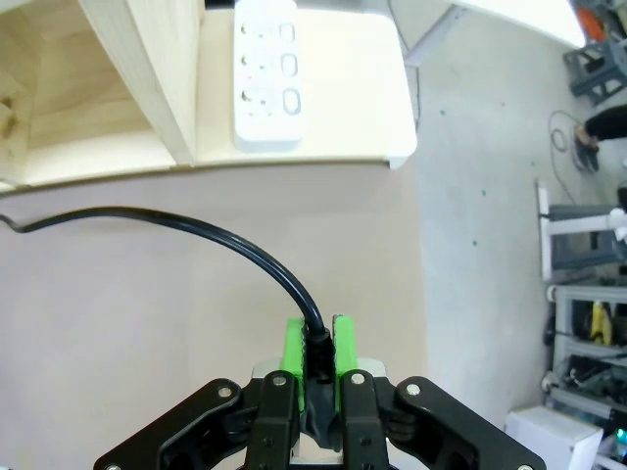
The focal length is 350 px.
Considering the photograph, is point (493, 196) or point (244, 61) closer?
point (244, 61)

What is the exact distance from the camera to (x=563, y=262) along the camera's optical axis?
1.524 metres

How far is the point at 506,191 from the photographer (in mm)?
1567

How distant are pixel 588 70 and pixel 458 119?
133.0cm

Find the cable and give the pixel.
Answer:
[196, 226]

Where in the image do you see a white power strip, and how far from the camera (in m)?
[265, 78], 0.325 m

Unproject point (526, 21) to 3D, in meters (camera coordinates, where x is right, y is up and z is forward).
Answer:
(0.449, 0.470, 0.551)

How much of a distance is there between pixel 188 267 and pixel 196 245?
0.027 m

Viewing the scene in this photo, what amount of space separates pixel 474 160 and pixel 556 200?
2.044 feet

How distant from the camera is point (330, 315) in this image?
42.0 centimetres

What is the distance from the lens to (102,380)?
1.174 feet

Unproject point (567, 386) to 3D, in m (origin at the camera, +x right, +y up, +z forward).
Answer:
(1.294, -0.734, 1.383)

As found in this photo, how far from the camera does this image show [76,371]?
351mm

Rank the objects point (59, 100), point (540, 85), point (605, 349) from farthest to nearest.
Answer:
1. point (540, 85)
2. point (605, 349)
3. point (59, 100)

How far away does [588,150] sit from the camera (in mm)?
1722

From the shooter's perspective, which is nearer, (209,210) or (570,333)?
(209,210)

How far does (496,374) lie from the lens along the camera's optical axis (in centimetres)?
149.9

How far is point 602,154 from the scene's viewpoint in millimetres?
1807

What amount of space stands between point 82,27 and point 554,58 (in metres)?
2.576
